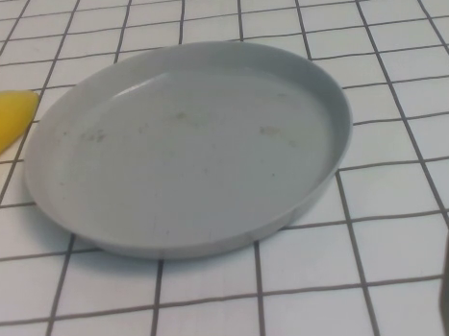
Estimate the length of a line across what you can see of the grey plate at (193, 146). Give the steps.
Physical size ≈ 19.0 cm
Edge pixels: (25, 180), (351, 122)
Size in pixels = √((351 − 25)² + (180 − 122)²) = 331 px
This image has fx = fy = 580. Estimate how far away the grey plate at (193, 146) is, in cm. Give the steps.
Depth = focal length × physical size ÷ size in pixels = 580 × 19.0 ÷ 331 = 33.3 cm
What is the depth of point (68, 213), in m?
0.33
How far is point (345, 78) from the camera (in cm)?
40.3
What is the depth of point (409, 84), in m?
0.39
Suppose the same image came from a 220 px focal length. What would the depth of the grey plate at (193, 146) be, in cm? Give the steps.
Depth = focal length × physical size ÷ size in pixels = 220 × 19.0 ÷ 331 = 12.6 cm
